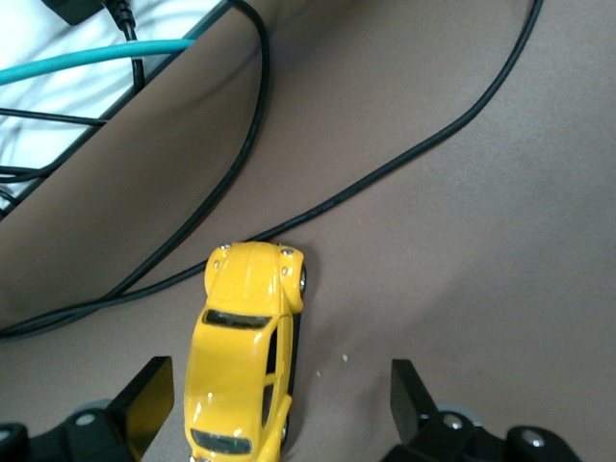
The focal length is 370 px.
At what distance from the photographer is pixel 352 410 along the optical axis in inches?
7.04

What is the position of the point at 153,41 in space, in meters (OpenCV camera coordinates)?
(-0.100, -0.121, 0.234)

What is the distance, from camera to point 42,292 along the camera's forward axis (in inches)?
8.63

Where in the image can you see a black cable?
(385, 168)

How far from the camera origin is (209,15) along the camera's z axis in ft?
0.81

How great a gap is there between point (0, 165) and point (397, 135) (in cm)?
25.6

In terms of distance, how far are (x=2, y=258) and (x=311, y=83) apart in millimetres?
217

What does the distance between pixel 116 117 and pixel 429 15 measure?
0.657 ft

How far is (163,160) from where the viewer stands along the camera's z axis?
0.22m

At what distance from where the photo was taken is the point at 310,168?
208 mm

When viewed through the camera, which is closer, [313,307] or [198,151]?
[313,307]

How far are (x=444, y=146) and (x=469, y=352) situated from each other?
10.6cm

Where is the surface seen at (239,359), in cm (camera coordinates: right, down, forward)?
(-3.0, 5.3, 15.4)

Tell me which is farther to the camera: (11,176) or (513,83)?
(11,176)

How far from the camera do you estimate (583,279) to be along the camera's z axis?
174mm

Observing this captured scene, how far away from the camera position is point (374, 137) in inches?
8.10

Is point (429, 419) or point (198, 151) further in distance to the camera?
point (198, 151)

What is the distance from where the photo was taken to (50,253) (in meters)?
0.22

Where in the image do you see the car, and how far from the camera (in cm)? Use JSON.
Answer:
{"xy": [245, 357], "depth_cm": 15.4}
